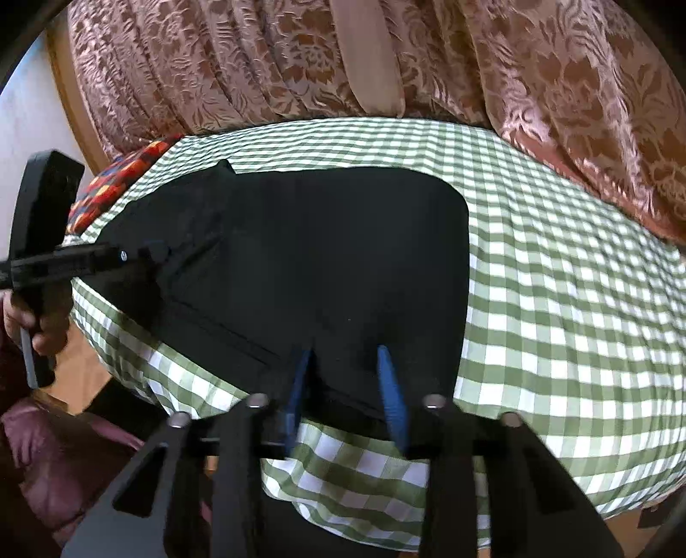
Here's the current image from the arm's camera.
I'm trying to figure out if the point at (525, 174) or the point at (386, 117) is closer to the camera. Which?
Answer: the point at (525, 174)
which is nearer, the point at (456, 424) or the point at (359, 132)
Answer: the point at (456, 424)
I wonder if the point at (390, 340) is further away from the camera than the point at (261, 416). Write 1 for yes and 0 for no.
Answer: 1
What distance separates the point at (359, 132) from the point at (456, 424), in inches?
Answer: 18.6 inches
